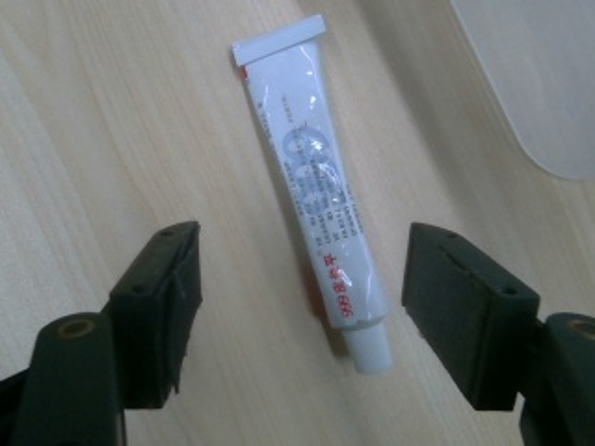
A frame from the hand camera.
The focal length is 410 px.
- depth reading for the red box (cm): no red box in view
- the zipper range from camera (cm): no zipper visible
